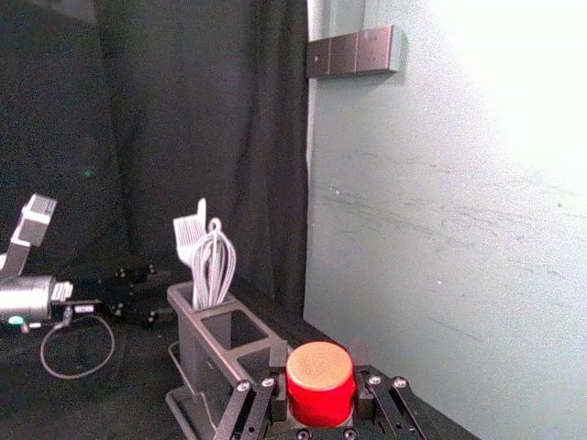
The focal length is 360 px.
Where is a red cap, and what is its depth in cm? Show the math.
Pixel: (318, 367)
Edge pixels: (288, 387), (353, 381)
Size in the image = sqrt((353 - 288)^2 + (387 - 381)^2) = 65 px
Actual size ≈ 2.3 cm
Distance from the camera = focal length * actual size / size in the image = 360 * 2.3 / 65 = 12.7 cm
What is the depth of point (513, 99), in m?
0.617
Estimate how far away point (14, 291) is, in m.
0.435
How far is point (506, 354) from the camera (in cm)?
68.5
